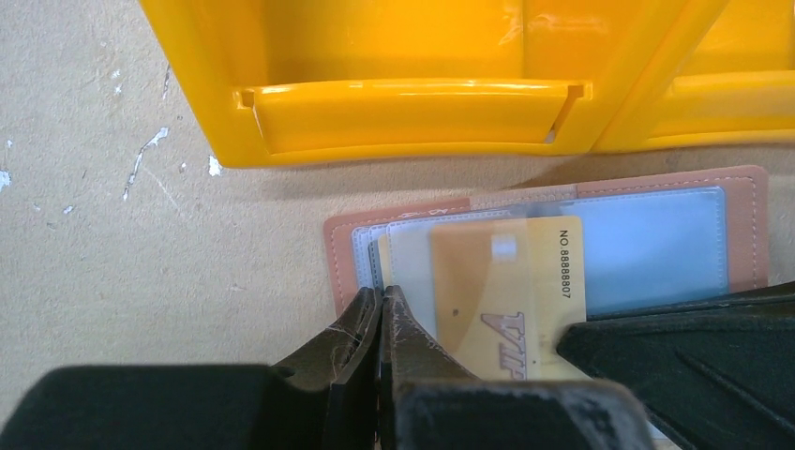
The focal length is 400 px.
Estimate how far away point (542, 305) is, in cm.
14.4
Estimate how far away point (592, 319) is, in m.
0.145
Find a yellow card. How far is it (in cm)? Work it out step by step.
Position in the image: (509, 280)
Endpoints: (435, 302), (584, 297)
Size in pixels = √((584 − 435)² + (302 − 297)²) = 149 px
Real size ≈ 5.4 cm
Depth = focal length × real size / size in pixels = 400 × 5.4 / 149 = 14.5 cm
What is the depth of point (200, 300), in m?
0.152
